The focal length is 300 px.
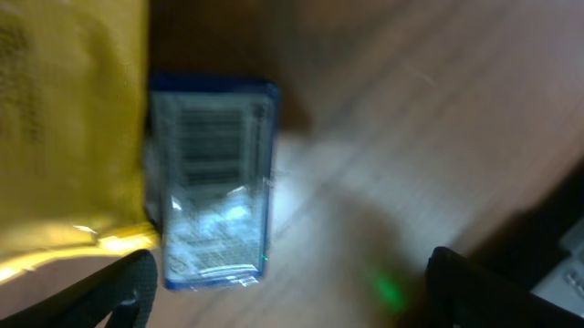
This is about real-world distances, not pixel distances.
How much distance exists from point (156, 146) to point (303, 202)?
7.1 cm

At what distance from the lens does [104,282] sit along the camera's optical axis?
70mm

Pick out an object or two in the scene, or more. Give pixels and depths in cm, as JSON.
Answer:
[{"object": "blue-edged packet", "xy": [210, 182], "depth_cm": 9.6}]

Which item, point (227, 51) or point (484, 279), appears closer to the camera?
point (484, 279)

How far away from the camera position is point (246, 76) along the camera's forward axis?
110 mm

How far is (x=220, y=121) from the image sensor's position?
90 millimetres

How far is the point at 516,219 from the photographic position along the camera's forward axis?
18.4 centimetres

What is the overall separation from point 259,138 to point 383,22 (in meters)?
0.071

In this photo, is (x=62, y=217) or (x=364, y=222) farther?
(x=364, y=222)

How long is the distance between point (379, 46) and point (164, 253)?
4.47 inches

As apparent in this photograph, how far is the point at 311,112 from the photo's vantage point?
0.402 ft

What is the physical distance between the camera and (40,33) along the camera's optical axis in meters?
0.070

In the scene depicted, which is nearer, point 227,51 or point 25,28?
point 25,28

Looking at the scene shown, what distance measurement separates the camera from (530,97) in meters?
0.151

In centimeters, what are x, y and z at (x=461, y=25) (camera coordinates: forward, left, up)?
(12.6, -7.4, 5.9)

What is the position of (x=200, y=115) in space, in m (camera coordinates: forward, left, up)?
(0.088, 0.026, 0.014)

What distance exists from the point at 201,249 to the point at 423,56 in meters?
0.120

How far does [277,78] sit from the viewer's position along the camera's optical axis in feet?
0.374
